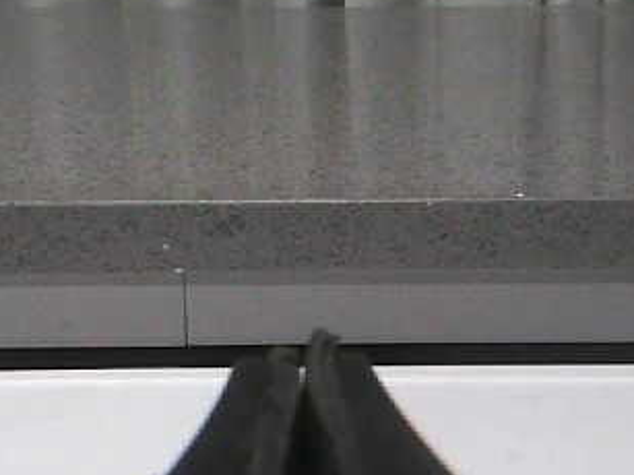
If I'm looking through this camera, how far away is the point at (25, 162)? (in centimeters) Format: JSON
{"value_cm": 57.9}
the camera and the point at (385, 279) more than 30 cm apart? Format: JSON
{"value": true}
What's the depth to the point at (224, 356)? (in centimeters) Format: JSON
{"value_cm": 56.4}
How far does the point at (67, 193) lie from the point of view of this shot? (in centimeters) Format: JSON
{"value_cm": 53.0}
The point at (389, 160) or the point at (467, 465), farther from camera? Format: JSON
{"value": "point at (389, 160)"}
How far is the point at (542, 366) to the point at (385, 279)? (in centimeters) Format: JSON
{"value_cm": 9.8}
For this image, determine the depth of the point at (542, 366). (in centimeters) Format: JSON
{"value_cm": 55.4}
